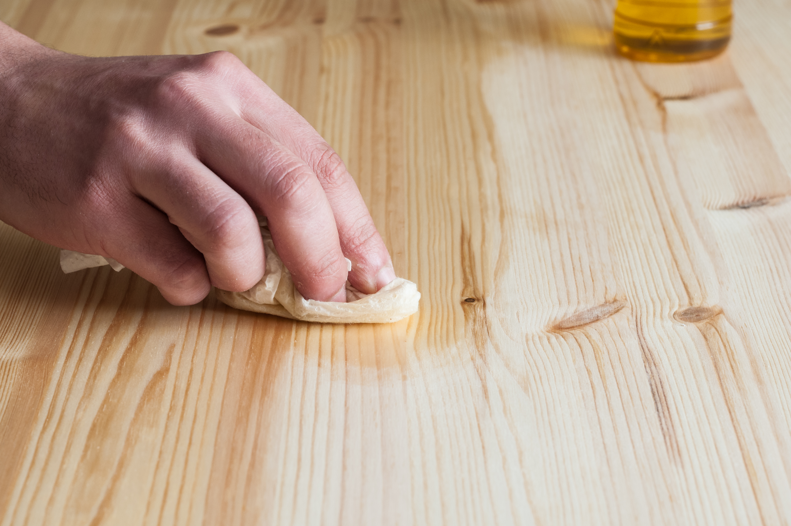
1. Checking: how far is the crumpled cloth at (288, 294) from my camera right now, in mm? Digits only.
382
